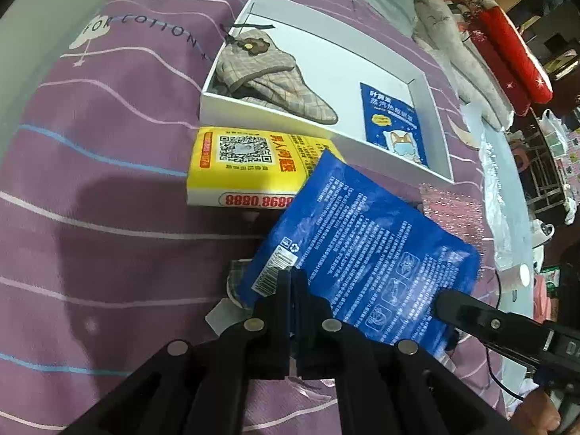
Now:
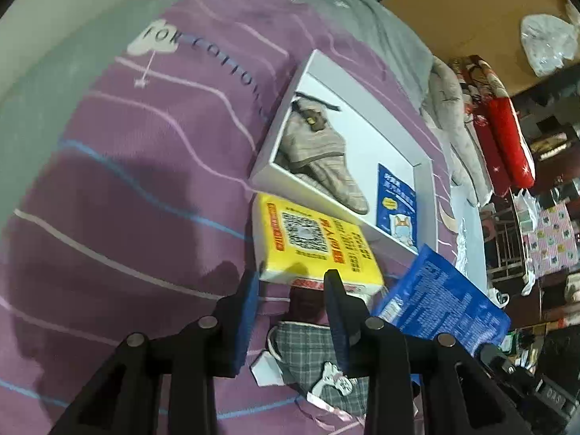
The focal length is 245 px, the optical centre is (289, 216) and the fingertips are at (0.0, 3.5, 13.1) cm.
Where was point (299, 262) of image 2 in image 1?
[228, 176]
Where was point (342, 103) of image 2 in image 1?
[304, 33]
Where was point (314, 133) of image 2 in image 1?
[253, 56]
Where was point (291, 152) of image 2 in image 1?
[226, 77]
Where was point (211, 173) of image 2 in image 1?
[153, 122]
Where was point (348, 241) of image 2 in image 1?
[308, 151]
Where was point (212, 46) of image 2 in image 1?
[140, 16]
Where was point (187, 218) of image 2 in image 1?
[121, 165]
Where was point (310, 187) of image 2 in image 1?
[253, 105]
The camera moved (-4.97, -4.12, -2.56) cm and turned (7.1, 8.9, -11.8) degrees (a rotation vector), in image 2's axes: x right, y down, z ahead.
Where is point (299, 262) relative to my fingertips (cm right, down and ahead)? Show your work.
Same point in image 1: (228, 176)
Lens distortion: small
With the camera's turn undone = (228, 176) rotated by (-7.1, -8.9, 11.8) degrees = (194, 189)
Parallax in x = 194 - 299 = -105 px
Pixels from centre = 194 - 289 = -95 px
Depth = (focal length * move right - pixels from centre * move ahead) / parallax = (245 * (-4.97) - (-95) * (-2.56)) / (-105) = (-1217.65 - 243.2) / (-105) = -1460.85 / (-105) = 13.9 cm
Right of the camera = (x - centre x) * depth / focal length = (299 - 289) * 13.9 / 245 = 0.6 cm
Down from the camera = (y - centre y) * depth / focal length = (262 - 216) * 13.9 / 245 = 2.6 cm
Offset = (right, down, depth) - fingertips = (0.6, 2.6, 13.9) - (0.0, 3.5, 13.1) = (0.6, -0.9, 0.8) cm
Between the fingers? maybe
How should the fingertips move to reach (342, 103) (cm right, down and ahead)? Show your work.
Same point in image 1: (304, 33)
Lens distortion: too large to triangulate
Estimated depth ≈ 30.2 cm
Right of the camera ≈ 7.2 cm
Down from the camera ≈ -15.4 cm
Offset = (right, down, depth) - fingertips = (7.2, -15.4, 30.2) - (0.0, 3.5, 13.1) = (7.2, -18.9, 17.1) cm
Between the fingers? no
